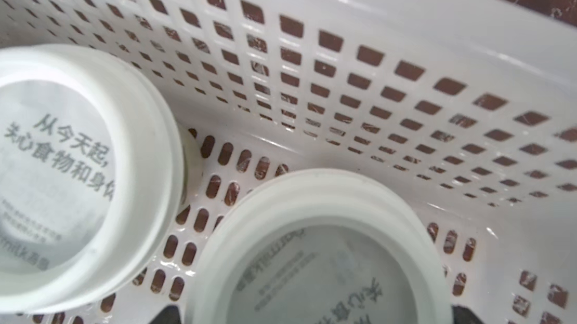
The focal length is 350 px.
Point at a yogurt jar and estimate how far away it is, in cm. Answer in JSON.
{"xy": [318, 314], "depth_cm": 8.5}
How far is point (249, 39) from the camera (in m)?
0.105
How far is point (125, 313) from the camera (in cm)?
16.5
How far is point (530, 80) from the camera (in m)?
0.075
